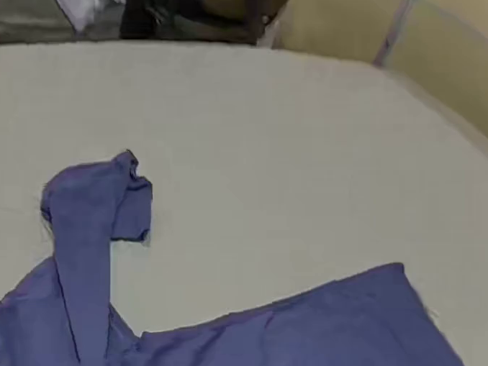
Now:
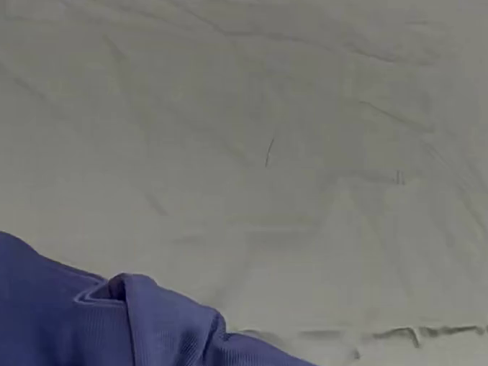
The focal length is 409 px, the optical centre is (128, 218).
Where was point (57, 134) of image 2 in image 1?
out of view
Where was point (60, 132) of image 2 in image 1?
out of view
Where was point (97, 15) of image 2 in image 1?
out of view
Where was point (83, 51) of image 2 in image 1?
out of view
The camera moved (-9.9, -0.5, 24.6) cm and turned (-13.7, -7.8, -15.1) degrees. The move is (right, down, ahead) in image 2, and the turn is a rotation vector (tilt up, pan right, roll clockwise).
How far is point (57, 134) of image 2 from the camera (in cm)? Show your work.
In image 1: out of view, so can't triangulate
Estimated depth: about 14.3 cm
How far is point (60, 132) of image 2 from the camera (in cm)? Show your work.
In image 1: out of view, so can't triangulate
Estimated depth: about 14.4 cm
